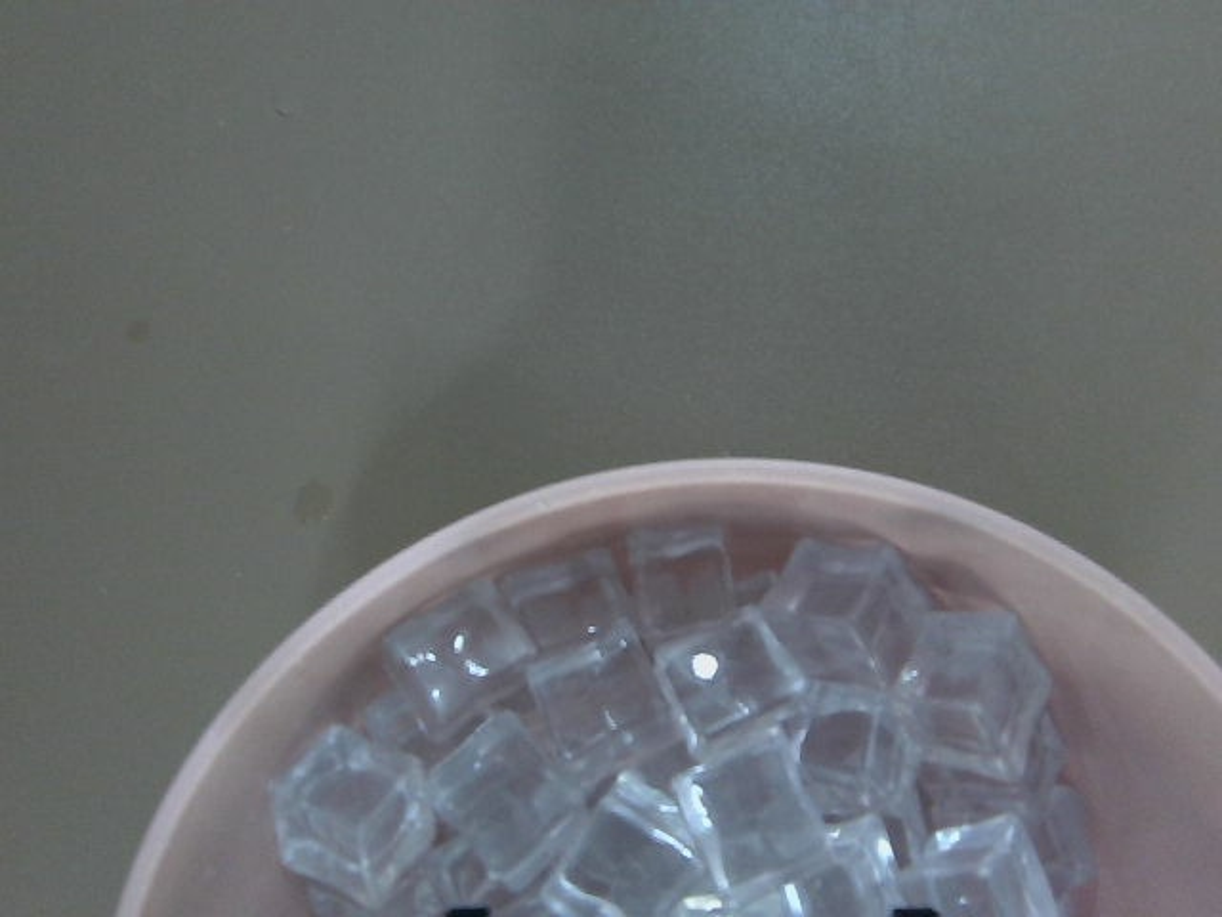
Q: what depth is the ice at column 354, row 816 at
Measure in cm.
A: 16.7
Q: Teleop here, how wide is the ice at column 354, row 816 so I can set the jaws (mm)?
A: 31
